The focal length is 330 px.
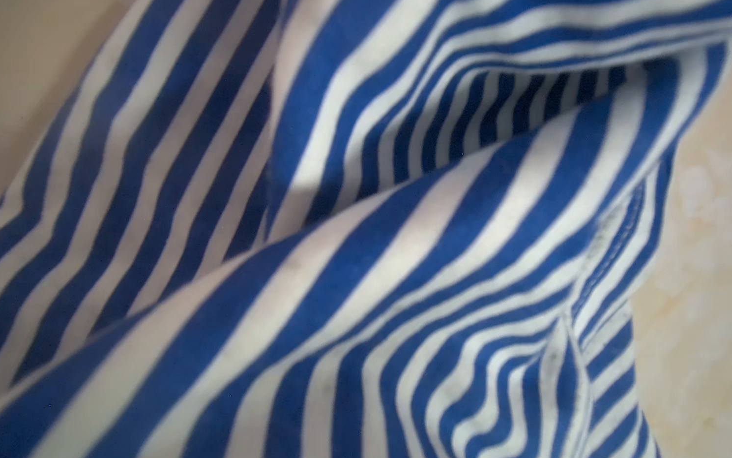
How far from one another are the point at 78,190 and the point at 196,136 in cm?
3.0

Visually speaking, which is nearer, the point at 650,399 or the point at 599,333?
the point at 599,333

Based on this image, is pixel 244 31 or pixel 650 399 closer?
pixel 244 31

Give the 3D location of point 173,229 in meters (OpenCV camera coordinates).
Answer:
(-0.050, 0.000, 0.082)

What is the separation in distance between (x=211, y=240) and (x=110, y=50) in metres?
0.048

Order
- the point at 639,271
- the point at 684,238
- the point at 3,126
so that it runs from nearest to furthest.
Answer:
the point at 3,126
the point at 639,271
the point at 684,238

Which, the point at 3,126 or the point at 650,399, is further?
the point at 650,399

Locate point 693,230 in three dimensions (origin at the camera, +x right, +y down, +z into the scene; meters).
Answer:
(0.122, 0.000, 0.132)

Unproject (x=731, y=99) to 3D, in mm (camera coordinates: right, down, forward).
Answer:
(129, -43, 125)

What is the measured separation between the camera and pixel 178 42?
76mm

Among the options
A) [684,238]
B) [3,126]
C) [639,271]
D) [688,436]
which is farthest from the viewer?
[688,436]

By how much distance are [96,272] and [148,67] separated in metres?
0.049

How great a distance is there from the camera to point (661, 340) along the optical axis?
0.138 m

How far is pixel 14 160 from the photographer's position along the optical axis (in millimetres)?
75

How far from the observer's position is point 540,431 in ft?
0.297

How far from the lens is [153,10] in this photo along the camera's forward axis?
74mm

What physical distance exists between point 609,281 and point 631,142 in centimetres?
6.0

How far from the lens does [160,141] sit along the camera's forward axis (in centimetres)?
7.9

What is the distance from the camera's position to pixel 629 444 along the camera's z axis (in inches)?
4.52

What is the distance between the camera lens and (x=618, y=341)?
0.374 feet

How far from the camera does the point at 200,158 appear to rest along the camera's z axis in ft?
0.269

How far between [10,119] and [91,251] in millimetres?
35
